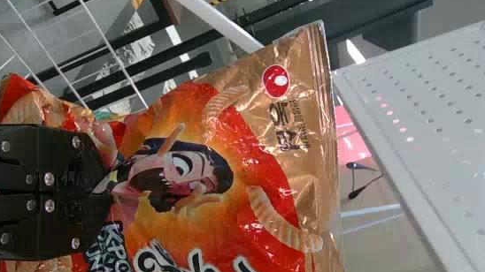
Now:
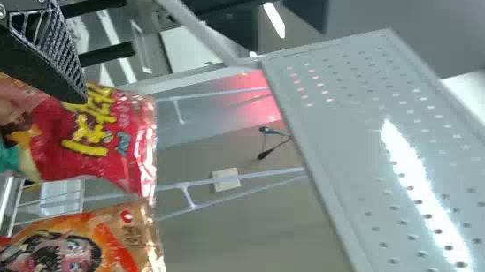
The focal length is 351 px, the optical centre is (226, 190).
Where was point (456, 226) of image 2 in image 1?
out of view
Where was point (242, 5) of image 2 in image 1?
hidden
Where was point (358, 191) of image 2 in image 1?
[466, 202]
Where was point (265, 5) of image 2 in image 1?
[345, 42]
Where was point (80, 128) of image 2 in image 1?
hidden
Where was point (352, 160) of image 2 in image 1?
[454, 166]
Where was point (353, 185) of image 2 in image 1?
[458, 196]
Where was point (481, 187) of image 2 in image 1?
out of view
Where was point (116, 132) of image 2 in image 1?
hidden
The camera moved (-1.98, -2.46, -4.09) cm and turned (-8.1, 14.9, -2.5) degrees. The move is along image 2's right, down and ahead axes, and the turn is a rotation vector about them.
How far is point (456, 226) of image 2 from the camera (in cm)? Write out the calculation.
Same point in image 1: out of view, so can't triangulate
Depth by eye ~ 29.9 cm
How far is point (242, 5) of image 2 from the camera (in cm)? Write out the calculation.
Same point in image 1: hidden, so can't triangulate
Depth by eye ~ 149.9 cm
